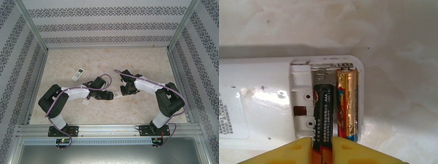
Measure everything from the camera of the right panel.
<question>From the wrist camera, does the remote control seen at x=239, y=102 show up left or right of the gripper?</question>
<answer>left</answer>
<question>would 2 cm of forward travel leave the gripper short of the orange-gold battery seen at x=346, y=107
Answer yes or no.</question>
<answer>no</answer>
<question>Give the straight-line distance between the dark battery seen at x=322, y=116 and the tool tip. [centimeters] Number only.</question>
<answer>1.5</answer>
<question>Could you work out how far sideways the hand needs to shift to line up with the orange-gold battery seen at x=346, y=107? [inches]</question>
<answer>0.5 right</answer>
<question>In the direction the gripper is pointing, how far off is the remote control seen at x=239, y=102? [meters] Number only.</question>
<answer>0.014</answer>
